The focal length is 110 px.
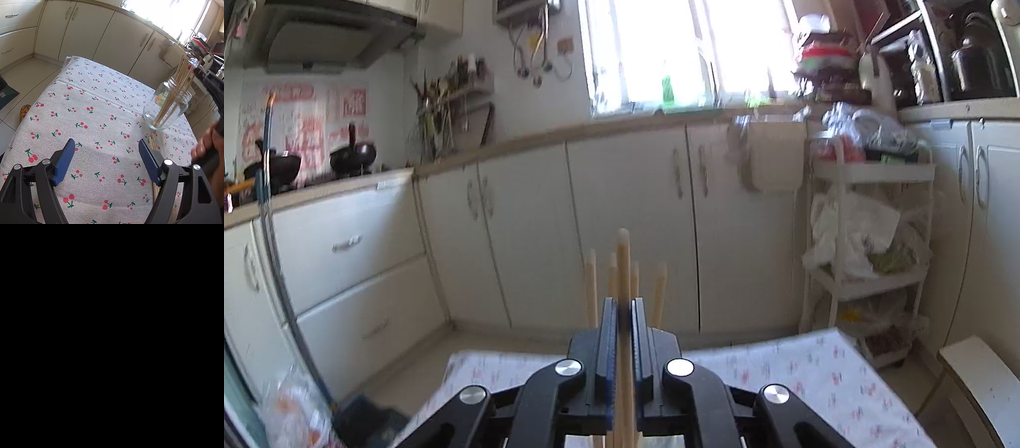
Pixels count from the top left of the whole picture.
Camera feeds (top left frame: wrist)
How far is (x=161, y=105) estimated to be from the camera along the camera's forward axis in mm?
216

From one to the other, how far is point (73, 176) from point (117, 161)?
0.225ft

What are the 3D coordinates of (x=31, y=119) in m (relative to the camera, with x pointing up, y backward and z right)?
(-0.011, -0.126, -0.117)

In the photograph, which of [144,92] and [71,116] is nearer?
[71,116]

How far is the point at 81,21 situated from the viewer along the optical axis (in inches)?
27.07

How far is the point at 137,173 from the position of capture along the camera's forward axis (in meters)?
0.15

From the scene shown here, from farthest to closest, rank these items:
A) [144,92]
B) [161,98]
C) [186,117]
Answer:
1. [186,117]
2. [144,92]
3. [161,98]

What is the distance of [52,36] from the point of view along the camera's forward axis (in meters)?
0.78

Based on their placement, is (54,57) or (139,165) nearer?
(139,165)

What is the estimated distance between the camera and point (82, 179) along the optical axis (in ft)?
0.36

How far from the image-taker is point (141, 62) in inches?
35.56

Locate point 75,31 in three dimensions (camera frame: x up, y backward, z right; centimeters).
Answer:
(74.9, -76.2, -33.2)

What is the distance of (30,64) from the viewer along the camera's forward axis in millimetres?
831

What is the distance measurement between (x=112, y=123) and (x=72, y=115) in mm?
73

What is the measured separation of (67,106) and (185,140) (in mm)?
359

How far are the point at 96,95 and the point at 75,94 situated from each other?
50 mm

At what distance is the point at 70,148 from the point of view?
9.8 centimetres
